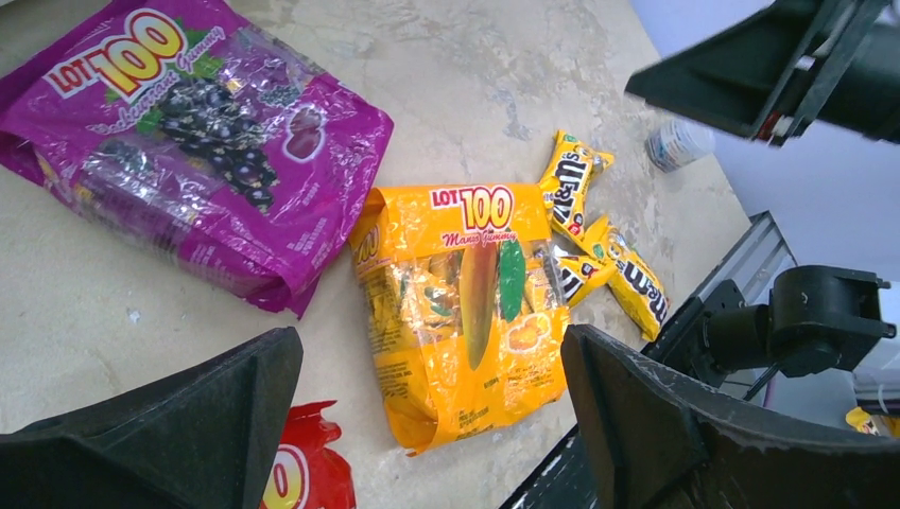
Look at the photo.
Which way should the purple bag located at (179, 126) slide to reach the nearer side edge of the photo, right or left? left
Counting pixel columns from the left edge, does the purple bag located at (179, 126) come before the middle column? yes
